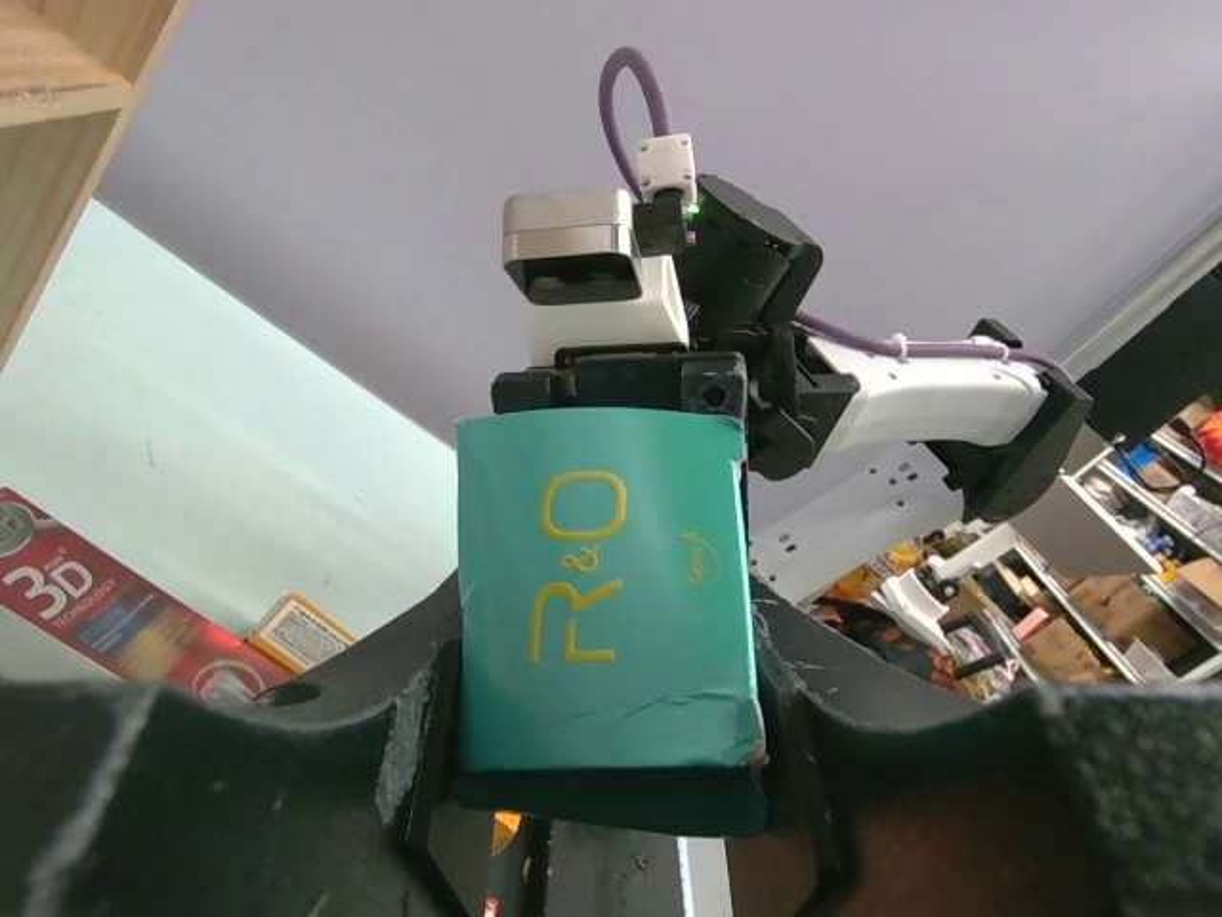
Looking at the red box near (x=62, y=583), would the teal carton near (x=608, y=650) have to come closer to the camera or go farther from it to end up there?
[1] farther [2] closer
1
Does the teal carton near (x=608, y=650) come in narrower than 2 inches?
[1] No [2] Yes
2
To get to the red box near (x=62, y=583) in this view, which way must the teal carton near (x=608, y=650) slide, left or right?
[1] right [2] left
2
